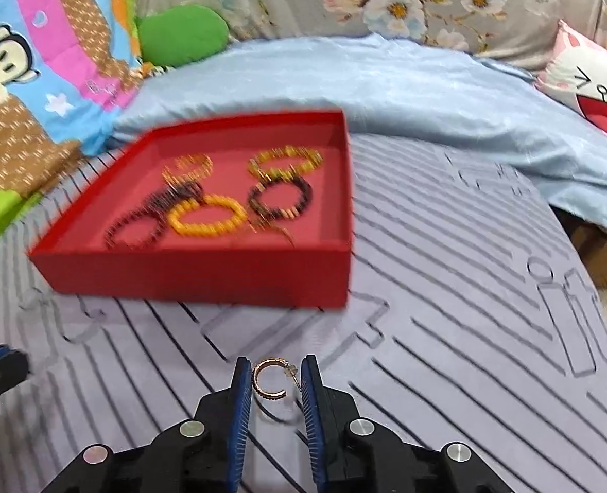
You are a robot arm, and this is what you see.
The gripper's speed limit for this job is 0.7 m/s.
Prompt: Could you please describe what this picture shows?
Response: A gripper's two dark fingers are around a small gold-coloured hoop, in front of an open red box of bracelets on a grey-and-black patterned cloth.

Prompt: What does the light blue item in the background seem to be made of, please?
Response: Soft fabric

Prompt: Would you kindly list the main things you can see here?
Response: I can see a red box, several bracelets, a small gold-coloured hoop, a patterned cloth, some cushions or bedding, and a gripper.

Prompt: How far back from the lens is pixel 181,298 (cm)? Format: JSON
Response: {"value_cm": 19.4}

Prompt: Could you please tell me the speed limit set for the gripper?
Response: 0.7 m/s

